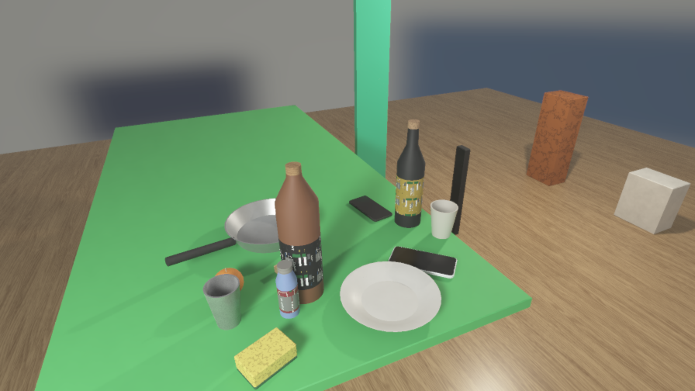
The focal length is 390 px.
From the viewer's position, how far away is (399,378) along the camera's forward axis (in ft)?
5.627

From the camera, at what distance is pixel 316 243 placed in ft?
2.582

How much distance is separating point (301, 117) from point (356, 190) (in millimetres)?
898

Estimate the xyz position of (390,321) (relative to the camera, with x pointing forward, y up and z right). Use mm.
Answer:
(784, -257, 88)

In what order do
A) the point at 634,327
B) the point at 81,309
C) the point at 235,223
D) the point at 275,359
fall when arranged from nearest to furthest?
the point at 275,359, the point at 81,309, the point at 235,223, the point at 634,327

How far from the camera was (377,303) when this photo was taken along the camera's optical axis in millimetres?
830

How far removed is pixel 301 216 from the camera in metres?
0.735

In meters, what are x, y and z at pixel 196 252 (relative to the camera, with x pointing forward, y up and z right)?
(0.913, -0.135, -0.358)

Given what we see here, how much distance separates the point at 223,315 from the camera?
753 millimetres

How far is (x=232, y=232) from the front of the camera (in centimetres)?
105.4

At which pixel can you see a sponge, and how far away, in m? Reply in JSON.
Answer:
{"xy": [265, 358], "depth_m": 0.675}

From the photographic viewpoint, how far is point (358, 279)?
88.4 cm

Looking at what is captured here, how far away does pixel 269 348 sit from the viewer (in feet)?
2.271

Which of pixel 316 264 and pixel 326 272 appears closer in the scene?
pixel 316 264

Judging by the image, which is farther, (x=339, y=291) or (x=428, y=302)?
(x=339, y=291)

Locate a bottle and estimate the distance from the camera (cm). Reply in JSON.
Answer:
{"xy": [409, 180], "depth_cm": 102.5}

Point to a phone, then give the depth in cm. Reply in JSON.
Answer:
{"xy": [425, 261], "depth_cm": 94.7}

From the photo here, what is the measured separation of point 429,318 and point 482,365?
1221 mm

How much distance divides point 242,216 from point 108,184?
616mm

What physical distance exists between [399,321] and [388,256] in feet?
0.732
